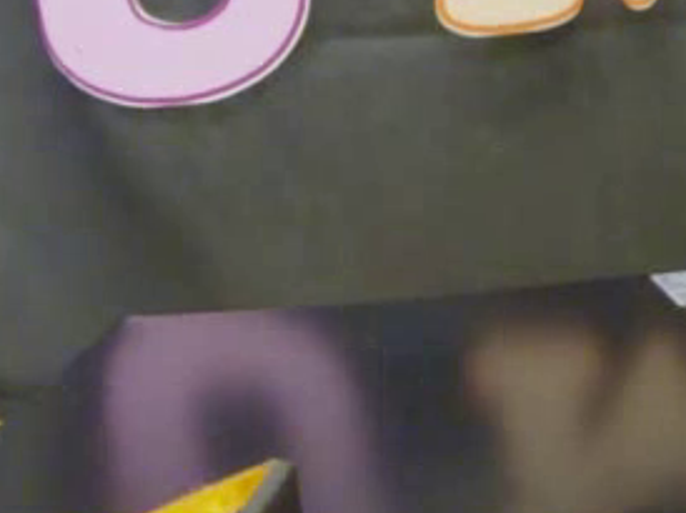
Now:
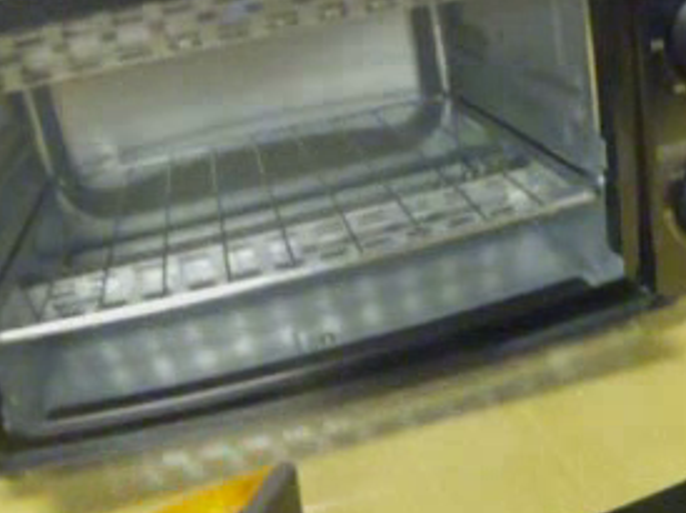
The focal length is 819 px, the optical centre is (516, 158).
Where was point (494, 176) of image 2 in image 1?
out of view
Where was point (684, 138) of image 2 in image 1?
out of view
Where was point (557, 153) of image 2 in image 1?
out of view
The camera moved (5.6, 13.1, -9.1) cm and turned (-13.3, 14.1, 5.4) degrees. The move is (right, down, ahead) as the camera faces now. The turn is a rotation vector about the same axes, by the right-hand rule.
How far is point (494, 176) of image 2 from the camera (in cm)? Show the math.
In image 1: out of view, so can't triangulate
Depth by eye ≈ 37.3 cm
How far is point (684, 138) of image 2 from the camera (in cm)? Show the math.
In image 1: out of view, so can't triangulate
Depth by eye ≈ 31.9 cm
